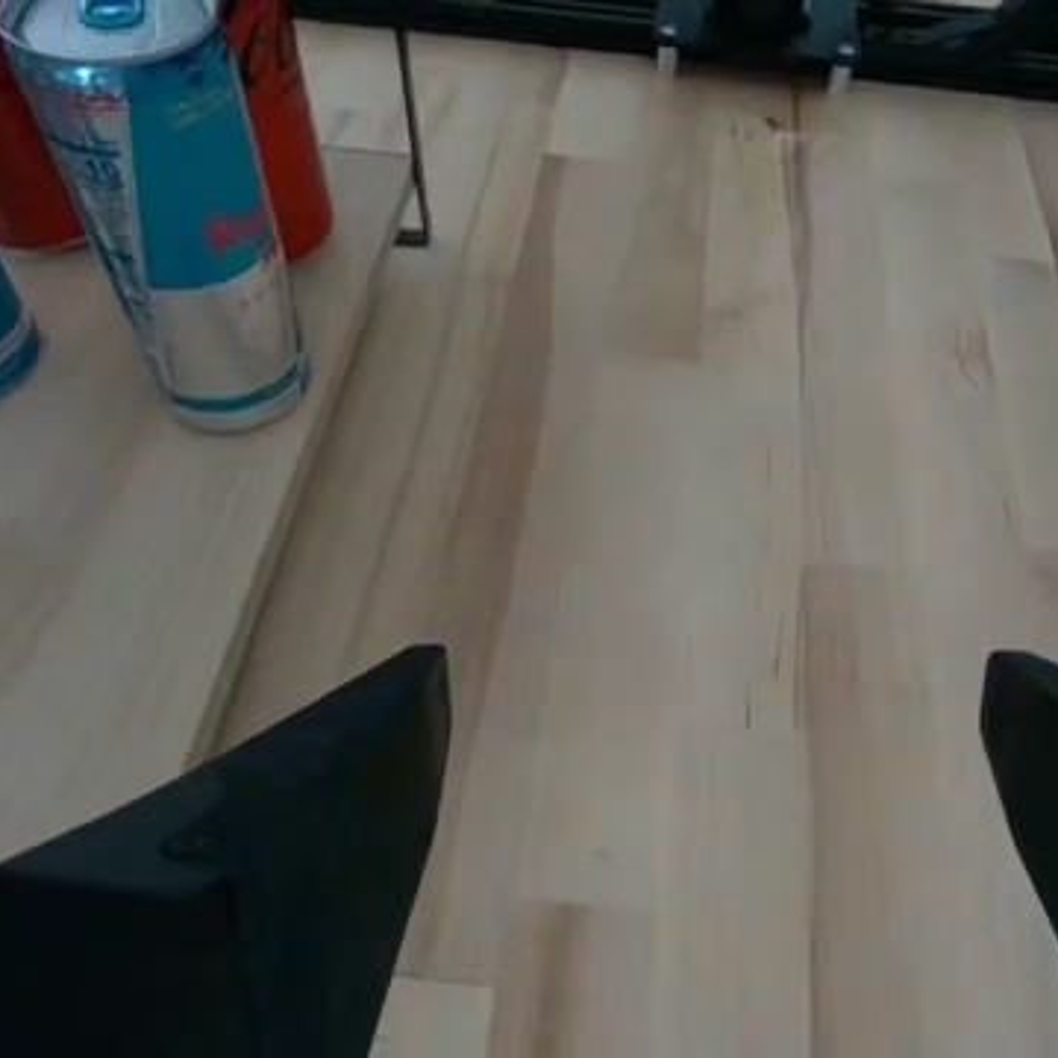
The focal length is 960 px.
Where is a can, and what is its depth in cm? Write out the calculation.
Position in the image: (166, 204)
Opposite edges: (89, 232), (258, 156)
Span in pixels = sqrt((258 - 89)**2 + (232 - 156)**2) = 185 px
Actual span ~ 5.2 cm
Depth = focal length * actual span / span in pixels = 960 * 5.2 / 185 = 27.0 cm
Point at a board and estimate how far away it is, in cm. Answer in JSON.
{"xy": [66, 615], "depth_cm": 28.7}
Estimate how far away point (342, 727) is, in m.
0.079
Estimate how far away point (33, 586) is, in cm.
29.1
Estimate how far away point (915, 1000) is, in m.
0.283
